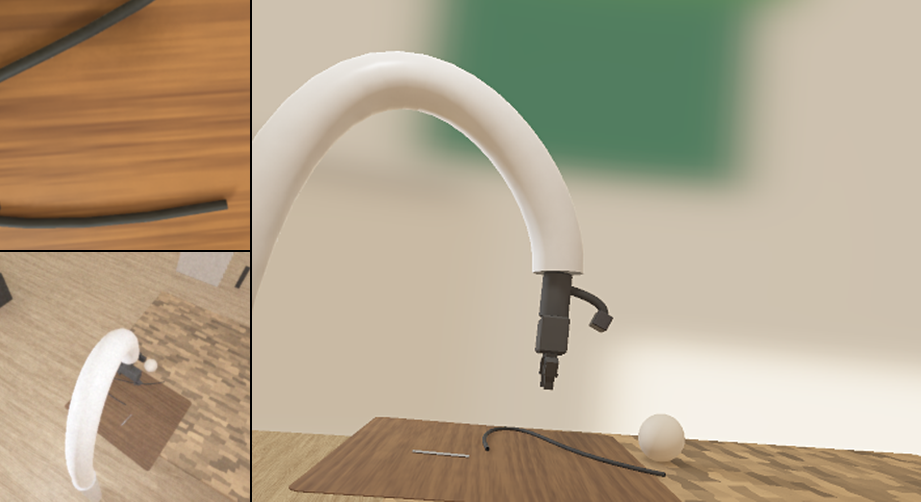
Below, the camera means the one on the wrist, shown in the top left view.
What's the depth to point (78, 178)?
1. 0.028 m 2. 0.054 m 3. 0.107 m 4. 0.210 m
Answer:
4. 0.210 m
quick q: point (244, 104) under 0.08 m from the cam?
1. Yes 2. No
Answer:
2. No
